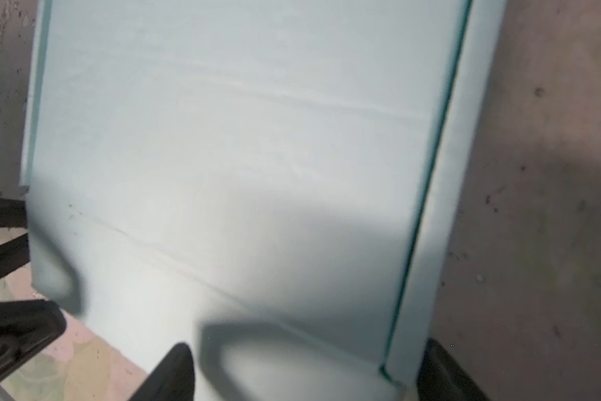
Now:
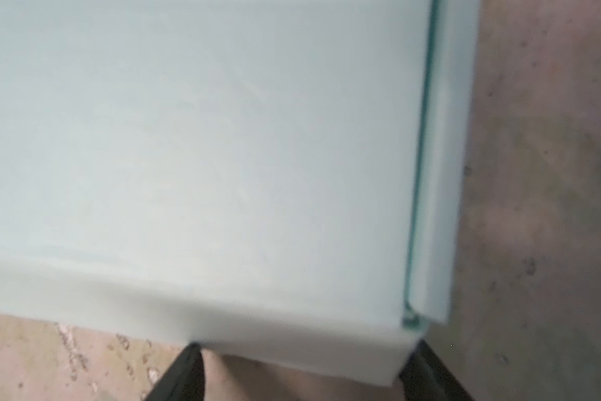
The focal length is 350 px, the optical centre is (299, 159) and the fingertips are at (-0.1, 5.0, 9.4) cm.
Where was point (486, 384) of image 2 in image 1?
[583, 308]
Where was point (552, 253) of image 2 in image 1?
out of view
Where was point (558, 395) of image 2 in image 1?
out of view
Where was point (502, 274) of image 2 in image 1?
[591, 192]
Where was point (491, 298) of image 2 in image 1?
[582, 218]
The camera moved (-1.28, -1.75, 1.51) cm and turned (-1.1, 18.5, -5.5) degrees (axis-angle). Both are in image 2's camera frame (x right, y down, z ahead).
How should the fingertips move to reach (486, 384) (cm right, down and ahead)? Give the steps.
Match in image 1: (583, 308)
Lens distortion: small
Without the rotation = (583, 308) rotated by (1.1, -18.5, 5.5) degrees = (417, 293)
Parallax in y = 293 − 384 = -91 px
Pixels from centre = 293 − 159 = 134 px
Depth = (focal length × move down − pixels from centre × move ahead) ÷ parallax = (350 × (-1.75) − 134 × 1.51) ÷ (-91) = (-612.5 − 202.34) ÷ (-91) = -814.84 ÷ (-91) = 9.0 cm
Right of the camera ≈ 4.8 cm
Down from the camera ≈ 5.4 cm
From the fingertips = (right, down, depth) − fingertips = (4.8, 5.4, 9.0) − (-0.1, 5.0, 9.4) = (4.9, 0.4, -0.4) cm
Between the fingers? maybe
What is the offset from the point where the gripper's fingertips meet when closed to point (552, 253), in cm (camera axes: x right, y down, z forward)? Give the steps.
Match in image 1: out of view, so can't triangulate
Depth ≈ 9.3 cm
Right of the camera ≈ 6.7 cm
Down from the camera ≈ 2.3 cm
From the fingertips = (right, down, depth) − fingertips = (6.7, 2.3, 9.3) − (-0.1, 5.0, 9.4) = (6.8, -2.7, -0.1) cm
Between the fingers? no
